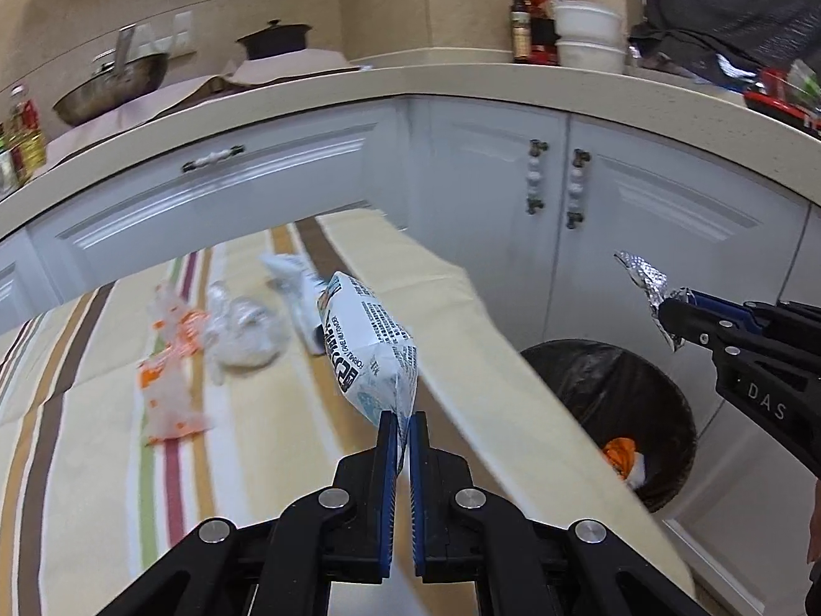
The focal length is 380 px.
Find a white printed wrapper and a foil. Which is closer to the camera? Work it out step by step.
White printed wrapper: pixel (373, 356), depth ≈ 13.6 cm
Foil: pixel (643, 274), depth ≈ 19.7 cm
Compare the depths: 13.6 < 19.7
Closer to the camera: white printed wrapper
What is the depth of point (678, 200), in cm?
34.8
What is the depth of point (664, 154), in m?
0.335
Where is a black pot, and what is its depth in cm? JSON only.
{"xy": [280, 39], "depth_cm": 68.7}
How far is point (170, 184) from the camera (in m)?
0.547
